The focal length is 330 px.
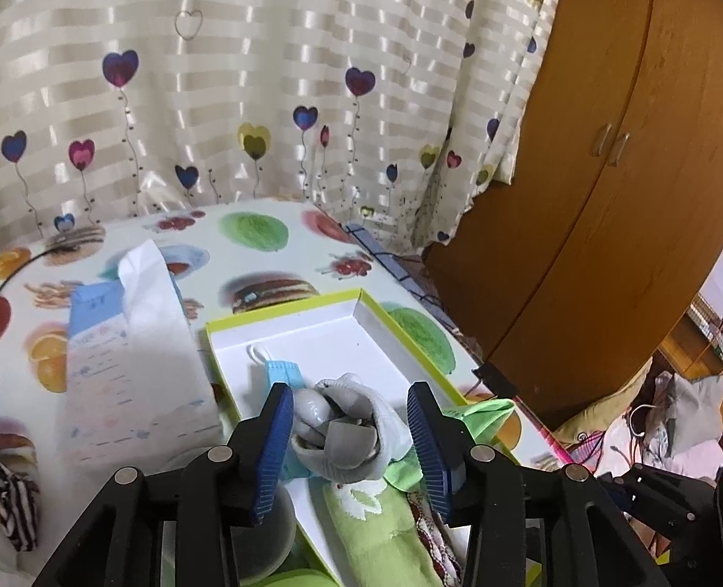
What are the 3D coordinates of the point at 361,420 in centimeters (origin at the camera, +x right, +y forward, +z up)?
(0.0, 14.2, -5.8)

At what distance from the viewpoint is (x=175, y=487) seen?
0.063 meters

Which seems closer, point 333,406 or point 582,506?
point 582,506

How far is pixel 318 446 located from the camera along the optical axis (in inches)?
5.46

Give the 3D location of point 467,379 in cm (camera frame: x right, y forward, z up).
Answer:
(10.5, 30.3, -8.4)

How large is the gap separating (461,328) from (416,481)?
3.184 ft

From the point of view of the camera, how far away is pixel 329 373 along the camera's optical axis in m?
0.262

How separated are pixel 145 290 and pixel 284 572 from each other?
6.72 inches

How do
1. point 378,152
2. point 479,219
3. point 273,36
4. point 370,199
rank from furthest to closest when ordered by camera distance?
point 479,219, point 370,199, point 378,152, point 273,36

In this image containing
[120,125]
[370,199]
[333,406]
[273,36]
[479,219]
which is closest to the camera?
[333,406]

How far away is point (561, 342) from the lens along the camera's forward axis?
819mm

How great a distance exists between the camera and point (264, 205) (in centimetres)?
45.7

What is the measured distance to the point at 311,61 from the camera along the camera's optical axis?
1.465ft

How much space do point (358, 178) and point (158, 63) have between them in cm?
51.5

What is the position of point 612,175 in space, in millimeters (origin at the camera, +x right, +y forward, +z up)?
(640, 608, 306)

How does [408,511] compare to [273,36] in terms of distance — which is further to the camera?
[273,36]

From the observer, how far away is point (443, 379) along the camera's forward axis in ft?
0.813

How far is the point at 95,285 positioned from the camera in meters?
0.176

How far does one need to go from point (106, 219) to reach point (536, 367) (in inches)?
44.58

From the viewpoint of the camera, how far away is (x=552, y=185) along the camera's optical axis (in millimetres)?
749

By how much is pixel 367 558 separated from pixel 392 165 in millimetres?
766

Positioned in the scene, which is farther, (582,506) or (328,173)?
(328,173)

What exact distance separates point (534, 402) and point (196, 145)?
1.131 meters
